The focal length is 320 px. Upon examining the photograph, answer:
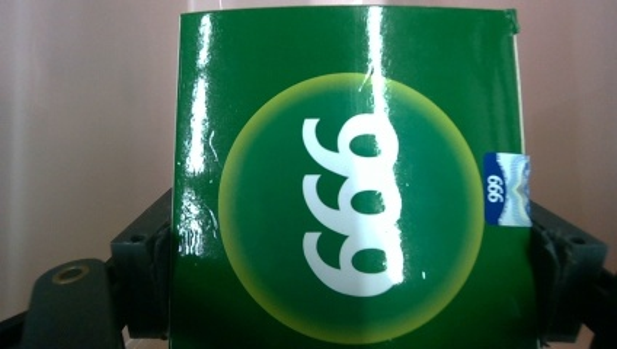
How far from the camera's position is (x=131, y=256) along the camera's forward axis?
0.206ft

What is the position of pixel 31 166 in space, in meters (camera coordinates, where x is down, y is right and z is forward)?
(-0.005, -0.163, 0.185)

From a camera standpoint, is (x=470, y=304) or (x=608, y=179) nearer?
(x=470, y=304)

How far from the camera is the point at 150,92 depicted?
189 mm

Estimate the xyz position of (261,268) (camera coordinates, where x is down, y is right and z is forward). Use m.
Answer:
(0.020, -0.010, 0.066)

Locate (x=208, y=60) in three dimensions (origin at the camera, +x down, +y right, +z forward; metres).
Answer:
(-0.025, -0.022, 0.069)

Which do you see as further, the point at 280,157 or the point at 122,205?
the point at 122,205

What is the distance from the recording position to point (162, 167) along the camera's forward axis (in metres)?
0.189

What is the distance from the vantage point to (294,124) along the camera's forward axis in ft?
0.218

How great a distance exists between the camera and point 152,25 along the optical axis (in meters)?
0.191

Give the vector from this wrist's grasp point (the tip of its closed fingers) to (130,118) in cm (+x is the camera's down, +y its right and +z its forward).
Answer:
(-4.0, -11.5, 7.6)

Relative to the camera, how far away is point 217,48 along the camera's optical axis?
69 millimetres

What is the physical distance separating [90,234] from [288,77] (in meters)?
0.181

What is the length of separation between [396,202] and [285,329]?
0.115 feet

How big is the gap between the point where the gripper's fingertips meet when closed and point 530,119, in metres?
0.169

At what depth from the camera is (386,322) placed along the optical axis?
6.4 centimetres

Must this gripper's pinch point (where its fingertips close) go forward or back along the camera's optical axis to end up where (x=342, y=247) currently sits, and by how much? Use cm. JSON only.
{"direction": "back", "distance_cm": 4.7}

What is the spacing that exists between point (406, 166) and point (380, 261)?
0.067ft

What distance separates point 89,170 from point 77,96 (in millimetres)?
45

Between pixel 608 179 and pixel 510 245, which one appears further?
pixel 608 179

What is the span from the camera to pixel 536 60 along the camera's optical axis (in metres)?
0.205

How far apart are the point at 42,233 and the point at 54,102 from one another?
0.078 meters

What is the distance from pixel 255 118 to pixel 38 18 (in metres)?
0.209

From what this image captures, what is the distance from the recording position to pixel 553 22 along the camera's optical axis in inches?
8.15

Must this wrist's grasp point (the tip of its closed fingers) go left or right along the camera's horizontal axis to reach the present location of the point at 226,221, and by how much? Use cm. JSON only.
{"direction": "left", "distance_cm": 2.6}
